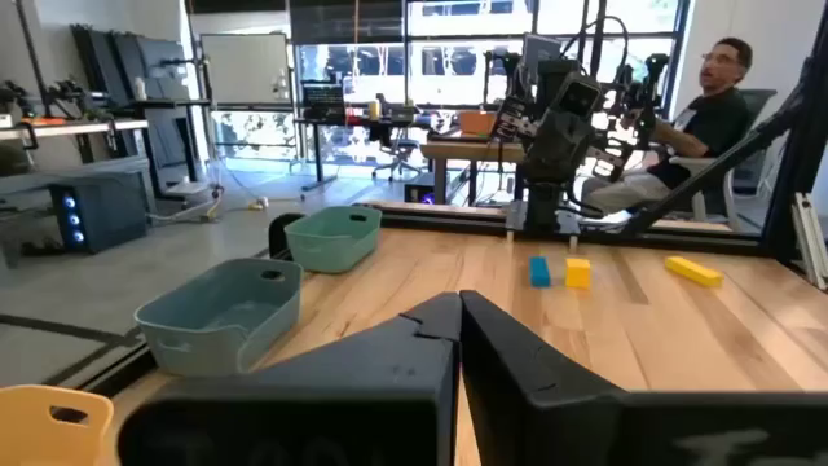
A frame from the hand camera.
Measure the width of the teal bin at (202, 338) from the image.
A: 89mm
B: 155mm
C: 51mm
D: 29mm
B
